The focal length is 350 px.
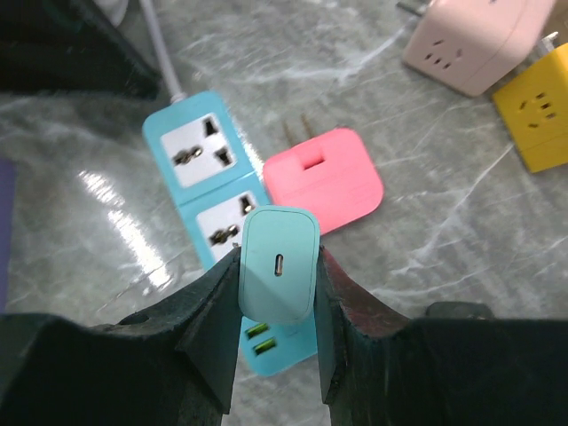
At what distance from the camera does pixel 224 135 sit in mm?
196

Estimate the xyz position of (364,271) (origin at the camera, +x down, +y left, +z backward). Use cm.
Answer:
(3.8, -4.6, -22.0)

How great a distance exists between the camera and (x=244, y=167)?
19.5 centimetres

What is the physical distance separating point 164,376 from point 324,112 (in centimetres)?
20.0

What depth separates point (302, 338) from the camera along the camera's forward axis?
0.611 feet

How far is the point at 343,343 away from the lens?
0.205 feet

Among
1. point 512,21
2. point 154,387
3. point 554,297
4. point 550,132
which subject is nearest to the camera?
point 154,387

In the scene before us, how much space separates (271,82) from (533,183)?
18.6 centimetres

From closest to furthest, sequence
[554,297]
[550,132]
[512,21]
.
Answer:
[512,21]
[550,132]
[554,297]

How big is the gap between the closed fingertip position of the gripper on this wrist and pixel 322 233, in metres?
0.061

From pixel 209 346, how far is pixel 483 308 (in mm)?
170

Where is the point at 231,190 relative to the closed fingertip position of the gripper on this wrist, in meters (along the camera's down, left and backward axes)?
(-0.030, 0.027, -0.044)

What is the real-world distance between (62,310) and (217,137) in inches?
5.70

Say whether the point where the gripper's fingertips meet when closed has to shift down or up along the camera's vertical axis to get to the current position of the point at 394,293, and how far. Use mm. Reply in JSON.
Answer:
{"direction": "down", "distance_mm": 33}

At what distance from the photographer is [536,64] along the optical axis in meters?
0.189

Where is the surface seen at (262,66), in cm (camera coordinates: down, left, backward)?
(-9.7, 1.9, -23.3)

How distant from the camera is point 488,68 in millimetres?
197

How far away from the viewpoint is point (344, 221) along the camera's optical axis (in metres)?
0.206

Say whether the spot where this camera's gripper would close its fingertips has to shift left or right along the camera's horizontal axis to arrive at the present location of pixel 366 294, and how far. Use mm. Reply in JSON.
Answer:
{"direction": "right", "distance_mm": 26}

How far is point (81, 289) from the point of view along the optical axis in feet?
0.707

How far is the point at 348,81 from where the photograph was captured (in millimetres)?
233

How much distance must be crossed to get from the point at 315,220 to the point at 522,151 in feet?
0.590

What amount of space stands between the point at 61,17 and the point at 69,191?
4.13 inches

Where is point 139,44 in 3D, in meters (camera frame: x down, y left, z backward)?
(-0.112, 0.102, -0.233)

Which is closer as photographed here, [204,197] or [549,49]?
[204,197]

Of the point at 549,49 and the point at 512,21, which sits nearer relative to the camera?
the point at 512,21

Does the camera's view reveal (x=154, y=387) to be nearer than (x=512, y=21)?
Yes
